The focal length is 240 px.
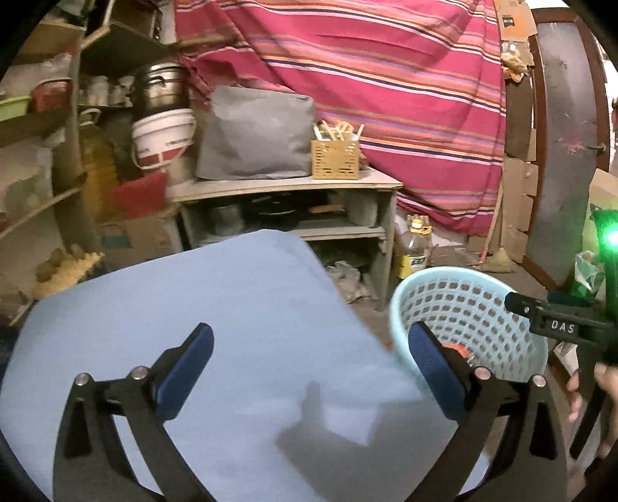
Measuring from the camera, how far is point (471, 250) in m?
1.400

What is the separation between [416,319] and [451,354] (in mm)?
342

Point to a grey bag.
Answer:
(254, 135)

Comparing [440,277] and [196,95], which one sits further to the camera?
[196,95]

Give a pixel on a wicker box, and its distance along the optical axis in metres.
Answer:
(335, 158), 0.730 metres

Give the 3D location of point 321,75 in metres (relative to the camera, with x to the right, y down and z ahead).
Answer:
(0.055, -0.788, 0.833)

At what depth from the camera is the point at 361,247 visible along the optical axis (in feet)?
3.807

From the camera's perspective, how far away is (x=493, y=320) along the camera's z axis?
12.44 inches

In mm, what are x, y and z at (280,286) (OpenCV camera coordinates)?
(-45, 51, 369)

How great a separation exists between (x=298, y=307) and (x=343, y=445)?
0.645ft

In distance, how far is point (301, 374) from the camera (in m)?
0.231

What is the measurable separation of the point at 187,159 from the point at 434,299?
3.359 ft

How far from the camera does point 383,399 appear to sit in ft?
0.636

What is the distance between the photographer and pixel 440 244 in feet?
4.683

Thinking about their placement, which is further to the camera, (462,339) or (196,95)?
(196,95)

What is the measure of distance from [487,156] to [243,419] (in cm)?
161.4

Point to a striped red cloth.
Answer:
(386, 77)

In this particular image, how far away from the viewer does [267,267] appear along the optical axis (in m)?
0.418

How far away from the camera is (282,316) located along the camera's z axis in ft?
1.014

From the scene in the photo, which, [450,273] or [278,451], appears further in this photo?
[450,273]
